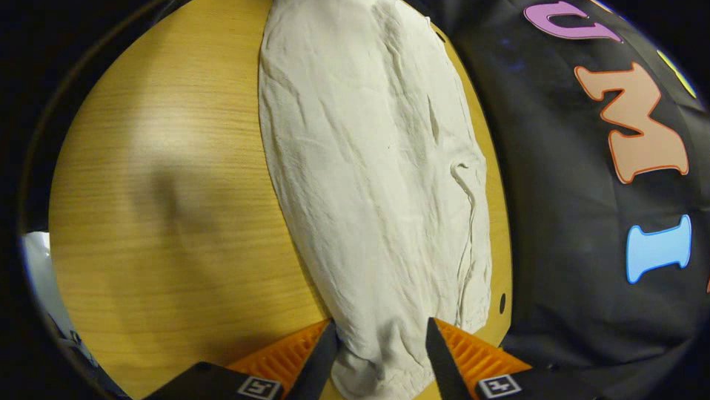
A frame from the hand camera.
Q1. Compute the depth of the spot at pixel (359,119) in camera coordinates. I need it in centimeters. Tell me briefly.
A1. 18.1 cm or so.

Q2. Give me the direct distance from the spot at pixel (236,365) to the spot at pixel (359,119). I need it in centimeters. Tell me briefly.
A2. Around 19.6 cm, point to point.

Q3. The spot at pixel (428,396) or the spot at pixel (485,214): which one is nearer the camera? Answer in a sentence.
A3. The spot at pixel (428,396) is nearer.

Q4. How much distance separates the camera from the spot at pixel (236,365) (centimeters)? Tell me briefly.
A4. 7.0 cm or so.

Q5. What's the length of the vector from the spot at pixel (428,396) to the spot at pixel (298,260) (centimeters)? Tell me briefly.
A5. Somewhere around 26.3 cm.

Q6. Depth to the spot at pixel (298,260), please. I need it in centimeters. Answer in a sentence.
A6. I'd say 13.0 cm.

